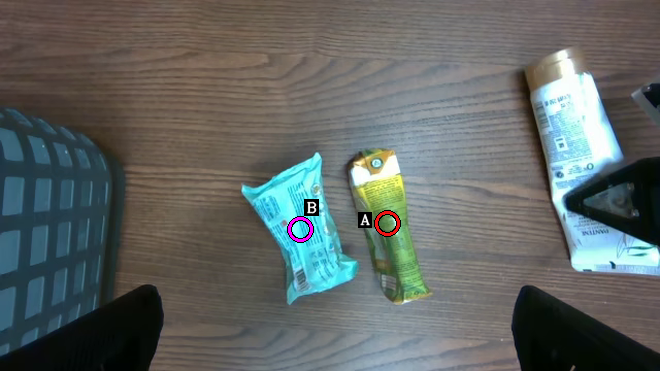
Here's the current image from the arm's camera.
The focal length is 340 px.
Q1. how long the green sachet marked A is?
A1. 13 centimetres

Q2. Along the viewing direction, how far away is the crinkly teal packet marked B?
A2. 31 centimetres

